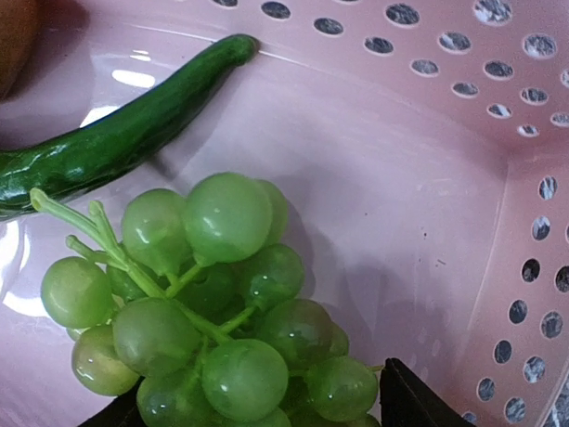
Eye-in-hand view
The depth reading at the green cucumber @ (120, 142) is 7.4 cm.
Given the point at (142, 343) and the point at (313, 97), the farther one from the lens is the point at (313, 97).
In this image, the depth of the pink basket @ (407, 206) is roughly 10.0 cm.
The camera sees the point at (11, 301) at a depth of 8.6 cm.
